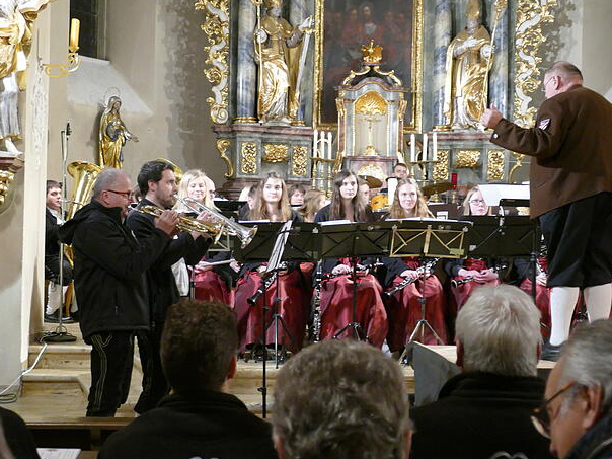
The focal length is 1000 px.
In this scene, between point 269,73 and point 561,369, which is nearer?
point 561,369

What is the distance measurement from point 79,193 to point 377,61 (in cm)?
675

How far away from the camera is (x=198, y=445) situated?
2695 millimetres

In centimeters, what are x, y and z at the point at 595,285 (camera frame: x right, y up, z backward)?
(164, -32, -569)

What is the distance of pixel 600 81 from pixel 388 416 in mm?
15933

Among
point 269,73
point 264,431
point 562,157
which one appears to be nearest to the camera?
point 264,431

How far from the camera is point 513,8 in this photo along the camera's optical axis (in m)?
16.3

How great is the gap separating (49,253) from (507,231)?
4625 millimetres

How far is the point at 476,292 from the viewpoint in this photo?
3268 millimetres

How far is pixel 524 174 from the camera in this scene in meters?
16.7

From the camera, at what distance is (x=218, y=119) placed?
51.4 ft

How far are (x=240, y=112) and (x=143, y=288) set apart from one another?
1012 cm

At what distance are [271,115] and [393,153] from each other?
6.62ft

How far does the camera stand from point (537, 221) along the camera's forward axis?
687 cm

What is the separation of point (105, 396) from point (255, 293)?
2174 mm

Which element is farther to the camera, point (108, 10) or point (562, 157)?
point (108, 10)

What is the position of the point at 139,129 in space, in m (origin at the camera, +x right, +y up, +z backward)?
(-2.62, 1.58, -15.81)

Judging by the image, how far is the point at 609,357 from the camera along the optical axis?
208 cm

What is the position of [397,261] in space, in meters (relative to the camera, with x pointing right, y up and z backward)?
(0.76, -0.27, -8.38)

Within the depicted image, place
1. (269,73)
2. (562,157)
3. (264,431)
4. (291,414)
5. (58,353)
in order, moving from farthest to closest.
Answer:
(269,73) → (58,353) → (562,157) → (264,431) → (291,414)

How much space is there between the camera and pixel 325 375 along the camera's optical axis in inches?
75.8

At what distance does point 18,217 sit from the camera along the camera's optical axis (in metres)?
7.38

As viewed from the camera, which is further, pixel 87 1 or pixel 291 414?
pixel 87 1
